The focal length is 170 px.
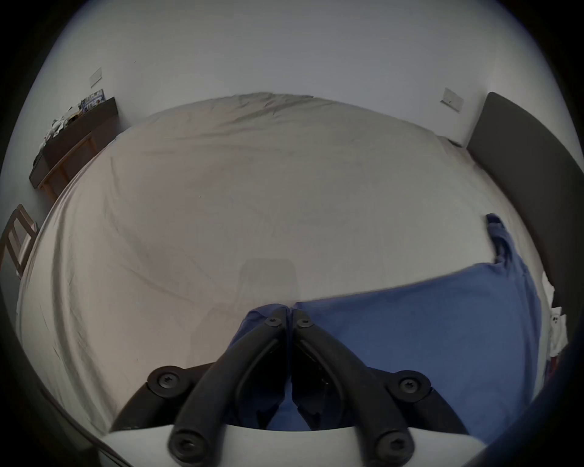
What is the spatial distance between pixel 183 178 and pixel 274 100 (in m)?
0.545

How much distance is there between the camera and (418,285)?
0.139m

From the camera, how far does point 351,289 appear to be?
0.135 meters

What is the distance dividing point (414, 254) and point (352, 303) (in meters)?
0.096

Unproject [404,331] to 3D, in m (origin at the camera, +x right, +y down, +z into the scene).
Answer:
(0.100, 0.087, 0.118)

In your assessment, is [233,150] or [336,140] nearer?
[233,150]

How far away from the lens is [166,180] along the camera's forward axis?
0.212m

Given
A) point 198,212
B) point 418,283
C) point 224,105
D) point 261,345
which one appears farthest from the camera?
point 224,105

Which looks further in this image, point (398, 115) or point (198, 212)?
point (398, 115)

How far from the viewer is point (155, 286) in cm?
12.1

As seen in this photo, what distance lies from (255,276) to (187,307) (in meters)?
0.064

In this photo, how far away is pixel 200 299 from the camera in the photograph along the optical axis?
0.398ft

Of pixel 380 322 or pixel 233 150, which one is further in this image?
pixel 233 150

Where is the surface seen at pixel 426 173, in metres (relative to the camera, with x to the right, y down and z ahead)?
(0.288, -0.130, 0.284)

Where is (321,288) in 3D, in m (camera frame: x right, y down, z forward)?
(0.024, 0.044, 0.135)

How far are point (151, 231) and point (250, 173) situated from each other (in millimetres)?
147

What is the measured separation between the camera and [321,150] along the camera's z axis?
27.9 cm

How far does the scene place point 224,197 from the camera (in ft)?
0.629

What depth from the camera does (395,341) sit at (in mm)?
114

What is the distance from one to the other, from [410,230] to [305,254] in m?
0.136

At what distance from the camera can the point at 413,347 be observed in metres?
0.108

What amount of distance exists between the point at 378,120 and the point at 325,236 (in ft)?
2.014

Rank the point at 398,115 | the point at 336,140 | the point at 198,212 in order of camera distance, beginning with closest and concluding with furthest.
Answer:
the point at 198,212 → the point at 336,140 → the point at 398,115
